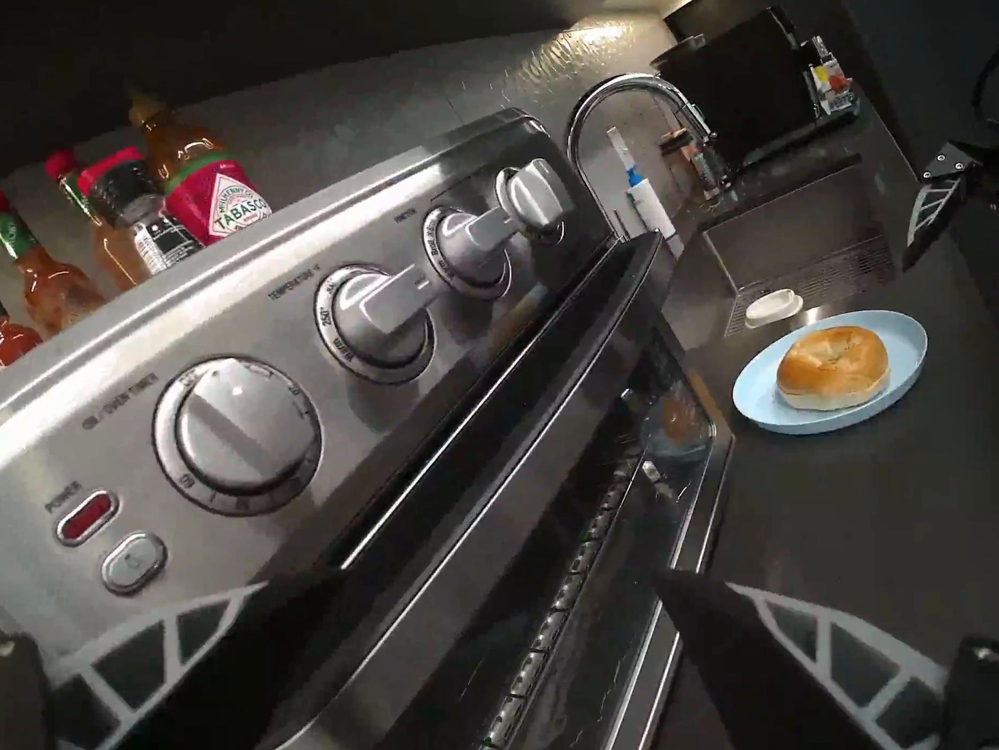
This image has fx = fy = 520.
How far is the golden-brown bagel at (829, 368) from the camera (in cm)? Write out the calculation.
Actual size ≈ 9.5 cm
Opposite edges: (776, 376), (888, 360)
Size in the image = √((888 − 776)² + (376 − 360)²) = 113 px
Depth = focal length × actual size / size in the image = 520 × 9.5 / 113 = 43.7 cm
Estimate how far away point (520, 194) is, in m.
0.273
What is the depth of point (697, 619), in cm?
9.6
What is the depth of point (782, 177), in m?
1.143
